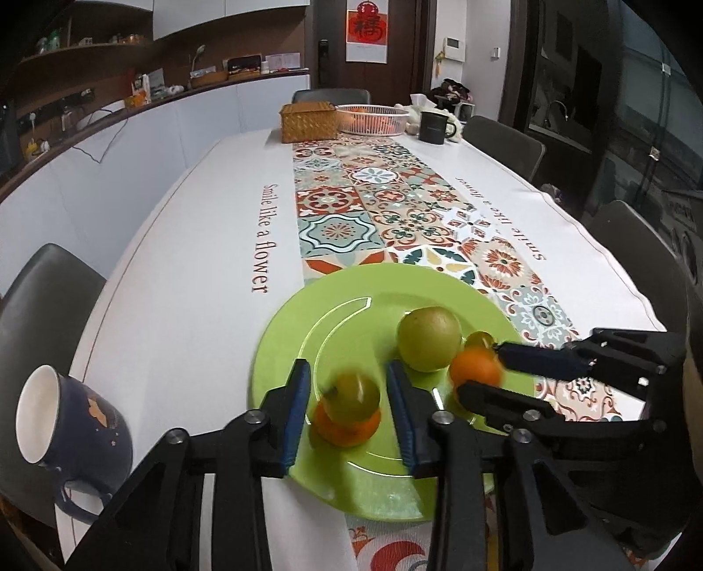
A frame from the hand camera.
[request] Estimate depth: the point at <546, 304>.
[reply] approx. 0.259 meters
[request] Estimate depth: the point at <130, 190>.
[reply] approx. 0.834 meters
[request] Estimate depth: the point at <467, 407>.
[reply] approx. 0.127 meters
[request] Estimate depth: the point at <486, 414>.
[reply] approx. 0.108 meters
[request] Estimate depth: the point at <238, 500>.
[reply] approx. 0.044 meters
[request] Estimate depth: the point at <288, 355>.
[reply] approx. 0.197 meters
